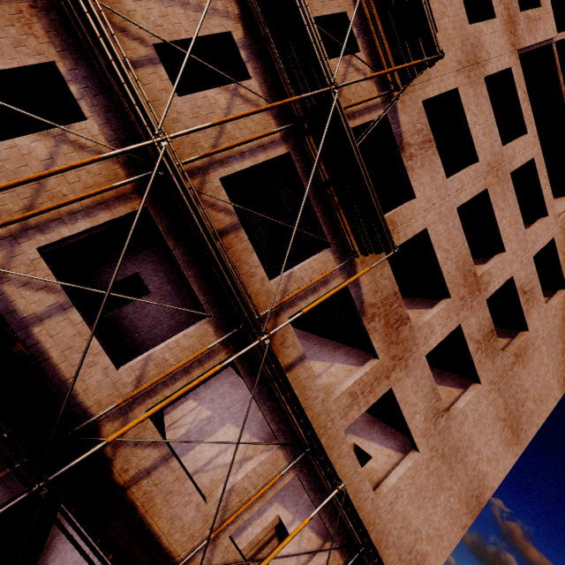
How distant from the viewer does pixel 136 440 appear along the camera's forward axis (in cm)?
605

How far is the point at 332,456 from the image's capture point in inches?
331

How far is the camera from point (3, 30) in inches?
207

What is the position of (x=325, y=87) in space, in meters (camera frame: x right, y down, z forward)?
(0.98, -4.47, 6.48)

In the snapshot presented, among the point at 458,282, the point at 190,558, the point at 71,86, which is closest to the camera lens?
the point at 71,86

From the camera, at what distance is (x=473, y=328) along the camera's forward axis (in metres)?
11.2

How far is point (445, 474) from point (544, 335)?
331 inches

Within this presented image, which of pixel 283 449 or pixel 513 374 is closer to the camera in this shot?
pixel 283 449

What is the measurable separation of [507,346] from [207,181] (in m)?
14.3

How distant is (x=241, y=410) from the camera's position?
10.8m

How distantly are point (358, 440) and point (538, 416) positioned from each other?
29.2ft

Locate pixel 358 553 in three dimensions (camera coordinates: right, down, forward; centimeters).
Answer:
(231, 820, 853)

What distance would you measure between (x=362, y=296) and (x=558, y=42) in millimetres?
18902

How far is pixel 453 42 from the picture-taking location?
34.6 ft

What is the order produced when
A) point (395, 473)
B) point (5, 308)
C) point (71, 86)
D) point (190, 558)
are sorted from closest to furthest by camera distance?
point (5, 308) → point (71, 86) → point (190, 558) → point (395, 473)

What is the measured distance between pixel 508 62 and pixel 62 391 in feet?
63.2

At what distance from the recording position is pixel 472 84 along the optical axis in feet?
36.2

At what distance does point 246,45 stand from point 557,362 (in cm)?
1892

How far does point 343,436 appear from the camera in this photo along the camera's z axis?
28.1 ft

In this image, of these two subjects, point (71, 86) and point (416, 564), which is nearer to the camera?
point (71, 86)

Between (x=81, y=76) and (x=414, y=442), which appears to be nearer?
(x=81, y=76)

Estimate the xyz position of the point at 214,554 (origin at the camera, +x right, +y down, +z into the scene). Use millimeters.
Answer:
(-1684, 6703, 6953)

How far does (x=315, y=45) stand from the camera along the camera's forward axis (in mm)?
6164
